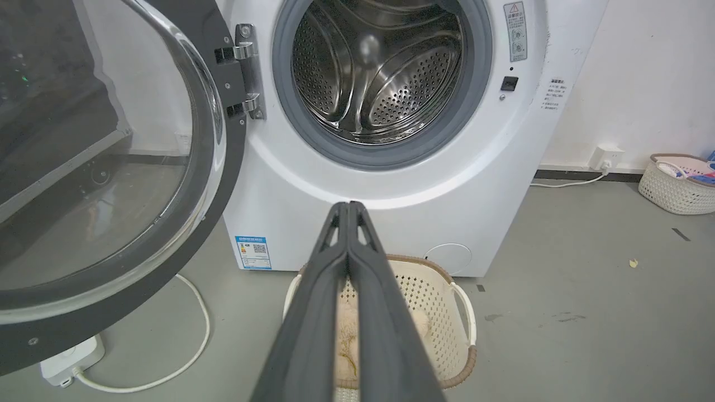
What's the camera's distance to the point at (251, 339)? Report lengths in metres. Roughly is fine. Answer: Estimated at 0.56 m.
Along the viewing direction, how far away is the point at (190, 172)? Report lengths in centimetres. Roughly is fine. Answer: It's 36 cm away.
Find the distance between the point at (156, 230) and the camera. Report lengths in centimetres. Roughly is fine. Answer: It's about 34 cm away.
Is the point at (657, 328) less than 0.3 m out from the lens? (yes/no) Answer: no
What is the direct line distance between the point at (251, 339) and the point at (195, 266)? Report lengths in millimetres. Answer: My estimate is 277 mm.
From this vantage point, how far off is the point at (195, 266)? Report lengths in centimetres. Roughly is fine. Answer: Maybe 71 cm.
